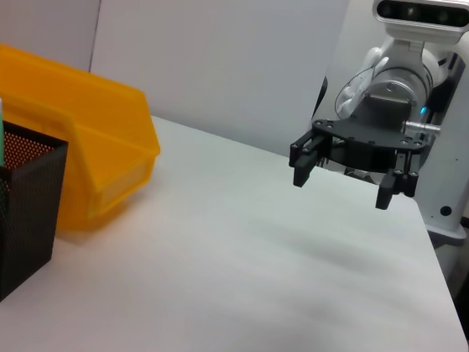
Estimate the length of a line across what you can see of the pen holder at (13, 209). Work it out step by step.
True size ≈ 12.1 cm
Opposite edges: (23, 128), (23, 282)
Size in pixels = 282 − 128 = 154 px
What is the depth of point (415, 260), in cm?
62.5
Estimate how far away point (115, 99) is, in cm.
56.1
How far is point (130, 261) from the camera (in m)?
0.468
